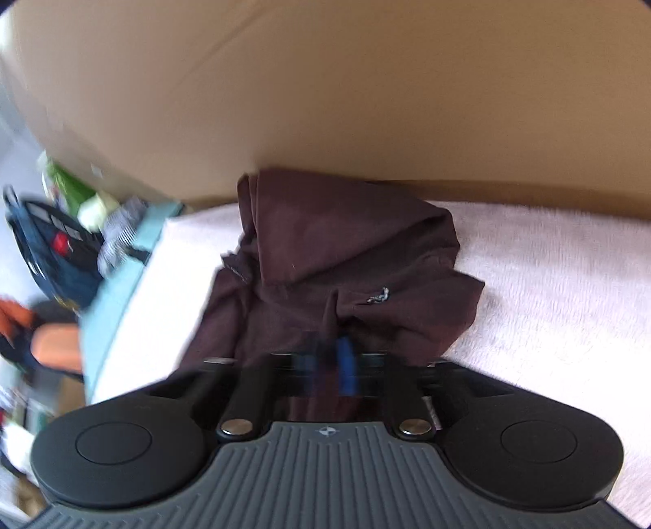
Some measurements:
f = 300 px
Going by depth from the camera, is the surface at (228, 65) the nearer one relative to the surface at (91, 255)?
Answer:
Yes.
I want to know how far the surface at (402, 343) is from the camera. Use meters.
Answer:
0.139
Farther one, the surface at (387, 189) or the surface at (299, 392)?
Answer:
surface at (387, 189)
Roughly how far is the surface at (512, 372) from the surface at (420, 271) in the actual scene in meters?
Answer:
0.071
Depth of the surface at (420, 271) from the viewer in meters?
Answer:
0.151
